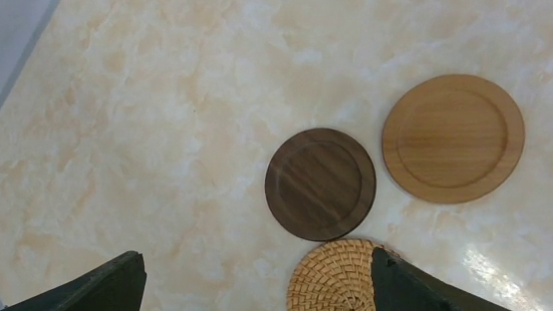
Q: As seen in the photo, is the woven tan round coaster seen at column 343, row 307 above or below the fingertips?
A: Below
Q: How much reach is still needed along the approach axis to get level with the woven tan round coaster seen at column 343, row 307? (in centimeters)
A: 5.6
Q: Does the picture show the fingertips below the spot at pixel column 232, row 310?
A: No
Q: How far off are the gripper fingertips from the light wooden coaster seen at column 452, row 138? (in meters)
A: 0.198
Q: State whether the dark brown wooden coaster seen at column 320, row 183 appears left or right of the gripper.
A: right
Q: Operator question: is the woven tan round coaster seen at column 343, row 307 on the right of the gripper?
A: Yes
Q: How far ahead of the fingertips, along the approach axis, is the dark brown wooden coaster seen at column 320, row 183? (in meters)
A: 0.135
